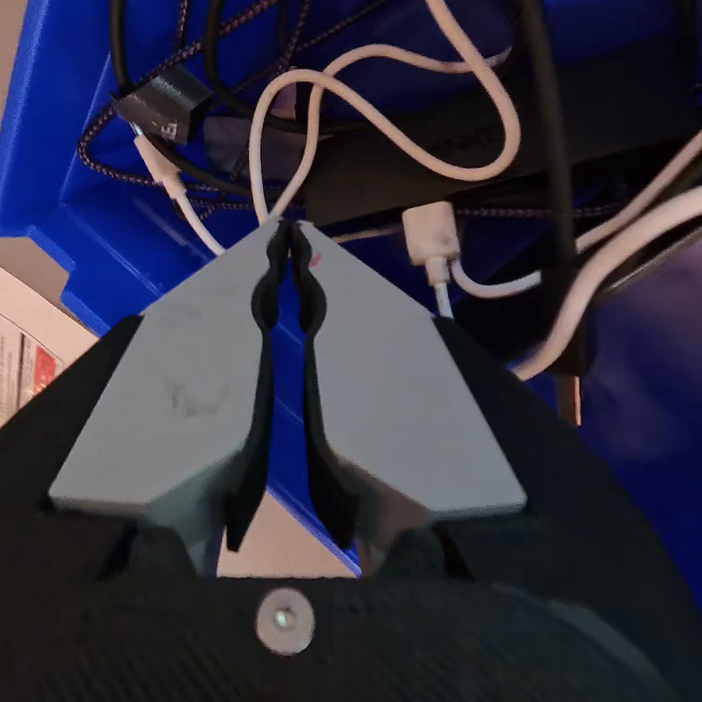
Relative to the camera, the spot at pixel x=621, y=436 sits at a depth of 23.6 centimetres.
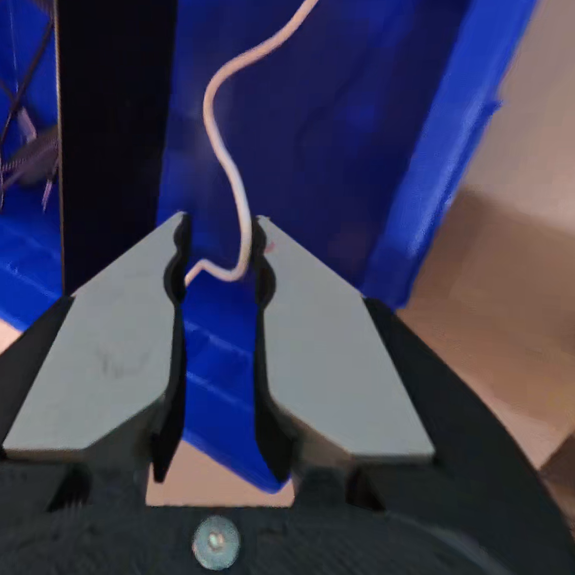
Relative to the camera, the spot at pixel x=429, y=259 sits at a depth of 20.8 centimetres.
